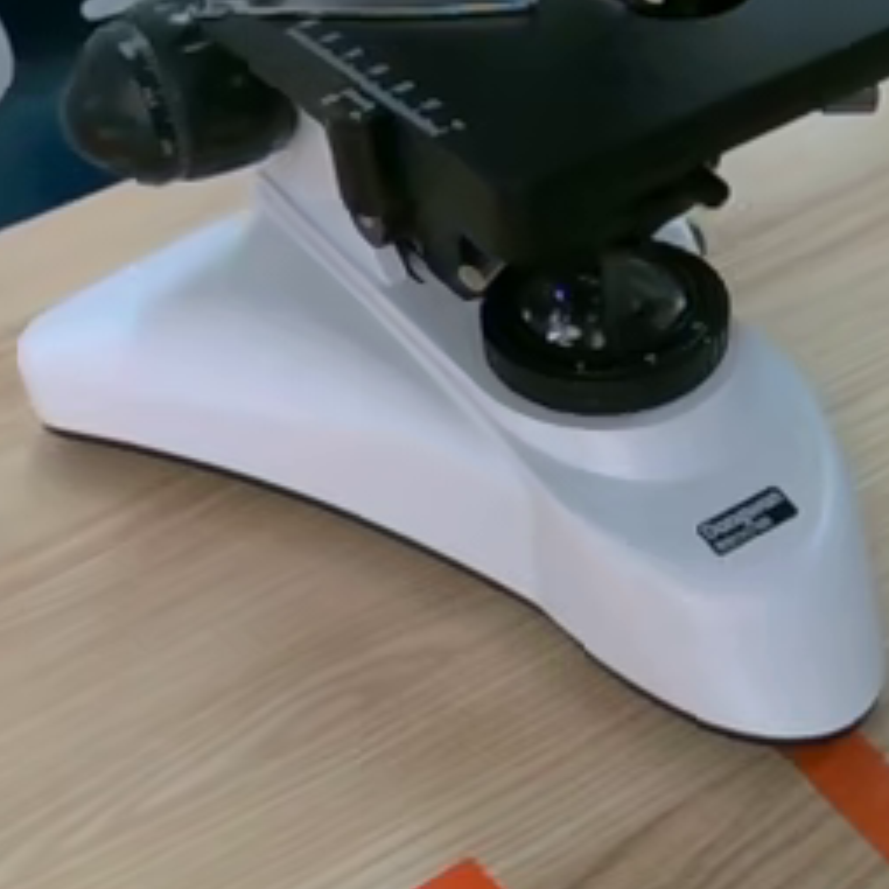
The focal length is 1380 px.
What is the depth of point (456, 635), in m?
0.396
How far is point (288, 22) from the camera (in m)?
0.291
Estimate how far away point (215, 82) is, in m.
0.377
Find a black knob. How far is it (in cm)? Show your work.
Position in the image: (162, 110)
Opposite edges: (99, 31), (223, 173)
Span in the image = √((223 − 99)² + (173 − 31)²) = 189 px
Real span ≈ 5.1 cm
Depth = focal length × real span ÷ span in the image = 1380 × 5.1 ÷ 189 = 37.2 cm
